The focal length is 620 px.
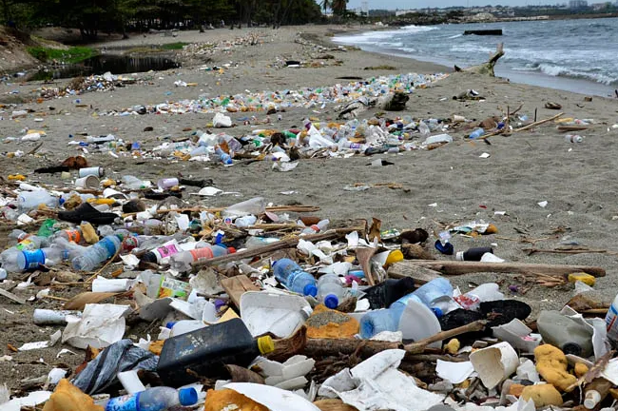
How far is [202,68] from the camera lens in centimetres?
2112

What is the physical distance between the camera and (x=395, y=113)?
1052 centimetres

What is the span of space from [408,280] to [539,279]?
0.85 metres

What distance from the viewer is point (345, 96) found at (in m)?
12.6

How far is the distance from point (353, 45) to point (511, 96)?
28.6 metres

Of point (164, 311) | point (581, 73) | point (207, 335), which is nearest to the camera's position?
point (207, 335)

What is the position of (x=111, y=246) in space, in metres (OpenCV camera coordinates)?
(-1.40, 0.29, 4.32)

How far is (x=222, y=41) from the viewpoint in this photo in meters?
40.2

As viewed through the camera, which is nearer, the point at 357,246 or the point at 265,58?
the point at 357,246

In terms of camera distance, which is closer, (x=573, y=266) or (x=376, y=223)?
(x=573, y=266)

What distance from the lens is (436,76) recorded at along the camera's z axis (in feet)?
51.3

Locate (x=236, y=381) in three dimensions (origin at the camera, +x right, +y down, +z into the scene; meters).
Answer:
(-0.30, 0.71, 2.45)

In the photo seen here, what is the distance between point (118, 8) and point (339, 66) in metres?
30.6

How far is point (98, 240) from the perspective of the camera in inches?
180

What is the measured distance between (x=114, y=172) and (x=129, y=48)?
3417 centimetres

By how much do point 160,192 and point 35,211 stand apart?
1151mm

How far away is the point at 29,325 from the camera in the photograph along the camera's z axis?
3321 millimetres

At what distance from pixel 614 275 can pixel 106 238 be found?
335 centimetres

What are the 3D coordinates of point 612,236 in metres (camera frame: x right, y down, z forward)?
(2.20, 0.23, 4.53)

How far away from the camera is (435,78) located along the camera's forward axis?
597 inches

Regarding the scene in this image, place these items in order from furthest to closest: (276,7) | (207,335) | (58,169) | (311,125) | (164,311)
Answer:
(276,7) > (311,125) > (58,169) > (164,311) > (207,335)

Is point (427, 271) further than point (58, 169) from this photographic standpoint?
No

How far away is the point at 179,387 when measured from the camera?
250 cm
